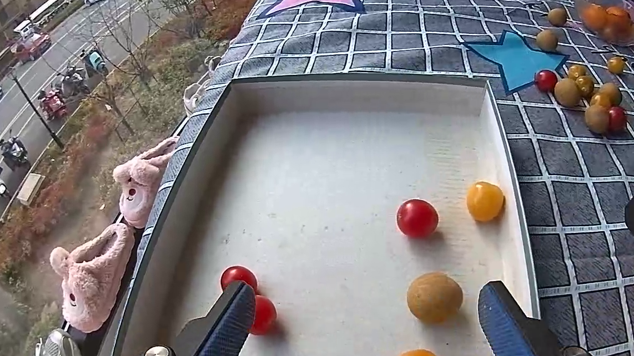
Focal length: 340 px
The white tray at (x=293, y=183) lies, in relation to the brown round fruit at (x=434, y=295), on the left side of it in the image.
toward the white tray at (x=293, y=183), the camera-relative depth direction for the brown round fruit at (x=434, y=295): farther
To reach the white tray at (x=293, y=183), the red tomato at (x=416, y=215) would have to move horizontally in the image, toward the left.
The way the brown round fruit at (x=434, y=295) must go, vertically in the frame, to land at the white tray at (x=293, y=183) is up.
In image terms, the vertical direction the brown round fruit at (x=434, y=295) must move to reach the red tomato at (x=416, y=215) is up.
